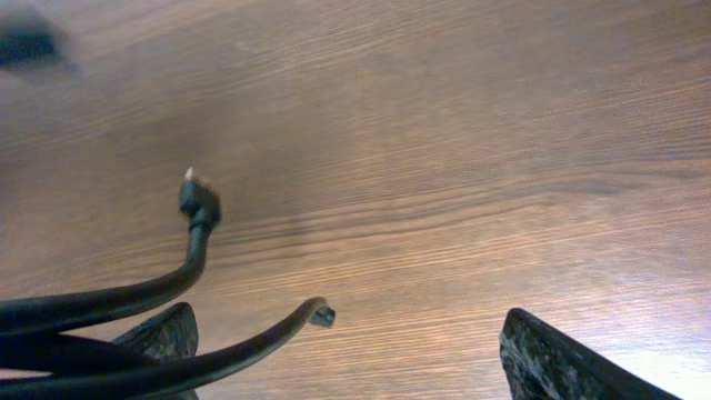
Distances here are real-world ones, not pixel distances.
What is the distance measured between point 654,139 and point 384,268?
8.69 inches

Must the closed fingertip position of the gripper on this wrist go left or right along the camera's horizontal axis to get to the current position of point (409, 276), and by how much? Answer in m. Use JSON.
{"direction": "right", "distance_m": 0.044}

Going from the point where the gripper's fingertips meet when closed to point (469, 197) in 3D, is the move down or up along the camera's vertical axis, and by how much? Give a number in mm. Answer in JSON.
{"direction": "up", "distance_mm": 36}

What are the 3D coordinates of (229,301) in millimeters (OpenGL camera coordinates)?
(-106, -89, -309)

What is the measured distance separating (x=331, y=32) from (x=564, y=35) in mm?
205

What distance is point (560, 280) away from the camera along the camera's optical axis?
0.837ft

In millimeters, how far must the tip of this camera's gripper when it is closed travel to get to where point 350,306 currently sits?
197

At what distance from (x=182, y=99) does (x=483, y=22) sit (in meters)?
0.301

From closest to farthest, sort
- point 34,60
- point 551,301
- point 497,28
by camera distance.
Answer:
point 551,301, point 497,28, point 34,60

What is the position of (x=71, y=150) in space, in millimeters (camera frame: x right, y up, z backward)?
(-309, 52, -393)

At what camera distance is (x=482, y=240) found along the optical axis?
0.274m

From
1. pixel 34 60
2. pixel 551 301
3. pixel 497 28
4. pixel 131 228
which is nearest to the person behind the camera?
pixel 551 301

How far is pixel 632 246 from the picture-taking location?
0.820 ft

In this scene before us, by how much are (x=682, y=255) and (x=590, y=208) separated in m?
0.062

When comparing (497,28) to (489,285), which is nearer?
(489,285)

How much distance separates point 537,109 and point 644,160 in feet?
0.272

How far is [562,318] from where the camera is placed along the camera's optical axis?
250mm

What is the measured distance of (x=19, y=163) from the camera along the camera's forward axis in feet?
1.333

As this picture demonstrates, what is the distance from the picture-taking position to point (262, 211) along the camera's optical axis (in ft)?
1.055

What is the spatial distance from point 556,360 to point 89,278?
0.409 m

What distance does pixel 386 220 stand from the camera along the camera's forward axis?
0.294 metres

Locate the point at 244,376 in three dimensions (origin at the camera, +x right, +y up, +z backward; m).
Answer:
(-0.088, -0.145, -0.292)

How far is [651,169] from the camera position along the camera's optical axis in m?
0.258

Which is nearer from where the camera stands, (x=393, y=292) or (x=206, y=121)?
(x=393, y=292)

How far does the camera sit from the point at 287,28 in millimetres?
362

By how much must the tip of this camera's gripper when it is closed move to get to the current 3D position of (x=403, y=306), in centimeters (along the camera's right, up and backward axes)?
(3.9, -4.8, -18.1)
